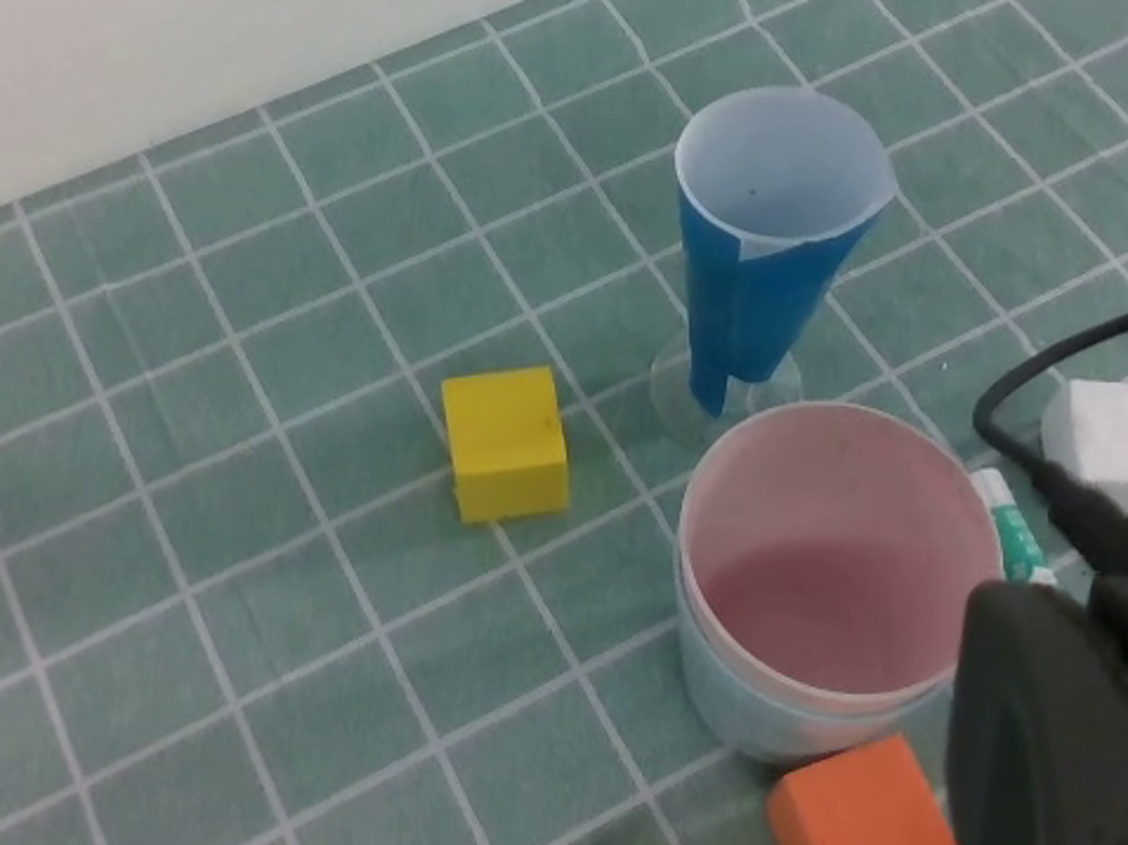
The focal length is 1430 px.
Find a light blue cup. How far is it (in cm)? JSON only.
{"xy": [753, 704], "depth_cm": 36.2}
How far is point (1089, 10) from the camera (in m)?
0.601
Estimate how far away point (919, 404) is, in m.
0.499
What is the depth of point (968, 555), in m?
0.370
